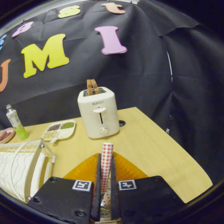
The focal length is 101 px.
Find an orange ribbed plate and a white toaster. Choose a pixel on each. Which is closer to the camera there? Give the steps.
Orange ribbed plate: pixel (82, 170), depth ≈ 9.0 cm
White toaster: pixel (98, 117), depth ≈ 31.7 cm
Depths: 9.0 < 31.7
Closer to the camera: orange ribbed plate
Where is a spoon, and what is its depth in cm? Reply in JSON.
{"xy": [106, 155], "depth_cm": 11.5}
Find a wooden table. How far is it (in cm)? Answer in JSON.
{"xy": [159, 155], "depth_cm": 23.6}
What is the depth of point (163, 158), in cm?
22.1
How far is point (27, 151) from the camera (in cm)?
27.6
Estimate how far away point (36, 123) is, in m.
0.609
